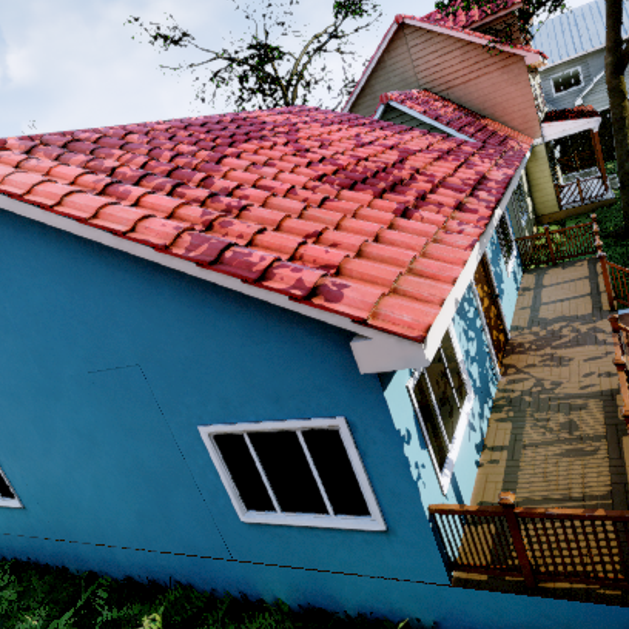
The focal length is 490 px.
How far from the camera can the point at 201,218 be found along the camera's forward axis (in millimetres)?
5199

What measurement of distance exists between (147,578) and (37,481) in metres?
2.42

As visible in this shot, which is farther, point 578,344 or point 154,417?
point 578,344

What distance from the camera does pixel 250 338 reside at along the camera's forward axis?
199 inches

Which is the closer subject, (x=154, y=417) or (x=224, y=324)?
(x=224, y=324)

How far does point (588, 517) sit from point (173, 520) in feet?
17.3

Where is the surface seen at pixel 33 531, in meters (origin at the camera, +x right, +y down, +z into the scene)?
(-5.05, 3.88, 9.25)

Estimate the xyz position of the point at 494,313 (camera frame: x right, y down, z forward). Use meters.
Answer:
(3.45, -0.03, 9.35)

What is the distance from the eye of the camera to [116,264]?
547 cm

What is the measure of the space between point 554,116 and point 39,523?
897 inches

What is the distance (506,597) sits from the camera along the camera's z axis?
499 centimetres

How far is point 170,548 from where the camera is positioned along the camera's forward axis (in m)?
7.41

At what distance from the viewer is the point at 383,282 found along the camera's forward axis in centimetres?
455

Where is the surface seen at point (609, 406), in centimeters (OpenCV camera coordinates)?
(419, 129, 691)

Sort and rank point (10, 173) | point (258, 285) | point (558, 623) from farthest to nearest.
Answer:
point (10, 173)
point (558, 623)
point (258, 285)

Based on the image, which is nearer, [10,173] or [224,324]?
[224,324]

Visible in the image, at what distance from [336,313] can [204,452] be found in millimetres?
3057

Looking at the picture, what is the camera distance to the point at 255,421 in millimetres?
5532

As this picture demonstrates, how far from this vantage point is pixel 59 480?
805 cm

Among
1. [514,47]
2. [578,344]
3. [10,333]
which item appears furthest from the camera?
[514,47]

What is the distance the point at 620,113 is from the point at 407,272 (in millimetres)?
12687

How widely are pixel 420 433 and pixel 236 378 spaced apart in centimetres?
203

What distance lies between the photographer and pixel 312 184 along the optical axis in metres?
6.96
